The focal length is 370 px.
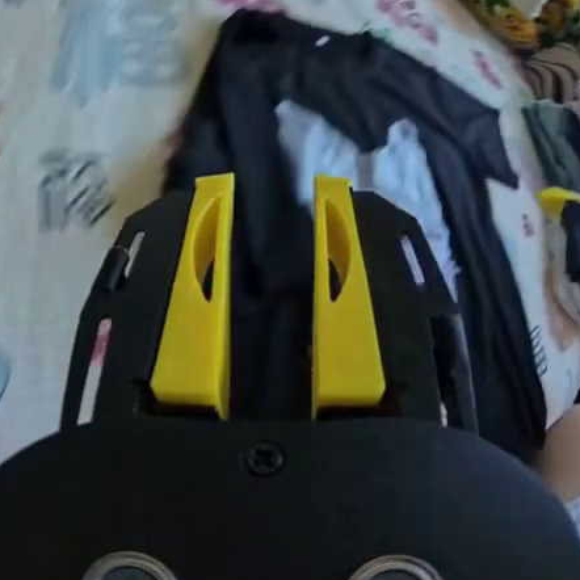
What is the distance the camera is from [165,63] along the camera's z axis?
32.6 cm

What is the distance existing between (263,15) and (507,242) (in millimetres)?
538

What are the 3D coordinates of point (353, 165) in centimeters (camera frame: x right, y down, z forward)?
(7.9, -14.6, 42.6)

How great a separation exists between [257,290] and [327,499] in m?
0.281

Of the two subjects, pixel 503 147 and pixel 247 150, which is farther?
pixel 503 147

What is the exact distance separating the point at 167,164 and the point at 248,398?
219mm

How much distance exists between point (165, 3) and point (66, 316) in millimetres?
375

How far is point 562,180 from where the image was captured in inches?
29.61

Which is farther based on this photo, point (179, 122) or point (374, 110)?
point (374, 110)

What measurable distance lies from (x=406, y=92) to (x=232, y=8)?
29.8 cm

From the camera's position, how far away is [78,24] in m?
0.282

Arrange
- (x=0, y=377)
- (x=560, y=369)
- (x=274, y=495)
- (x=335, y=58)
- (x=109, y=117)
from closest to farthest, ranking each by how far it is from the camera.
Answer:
(x=274, y=495), (x=0, y=377), (x=109, y=117), (x=335, y=58), (x=560, y=369)

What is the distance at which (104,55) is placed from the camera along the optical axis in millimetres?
295

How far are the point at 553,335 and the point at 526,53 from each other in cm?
103.7

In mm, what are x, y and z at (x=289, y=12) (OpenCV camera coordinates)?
(2, -395, 429)

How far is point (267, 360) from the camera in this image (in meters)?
0.333

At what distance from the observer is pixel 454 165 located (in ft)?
1.724

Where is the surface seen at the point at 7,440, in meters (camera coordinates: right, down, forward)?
(-0.197, 0.126, 0.220)

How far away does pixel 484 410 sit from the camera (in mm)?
458

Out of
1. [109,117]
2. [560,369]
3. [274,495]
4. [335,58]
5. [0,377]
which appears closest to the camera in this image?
[274,495]

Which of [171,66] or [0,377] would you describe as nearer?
[0,377]

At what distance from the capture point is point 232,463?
0.057 meters

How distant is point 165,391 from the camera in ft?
0.229
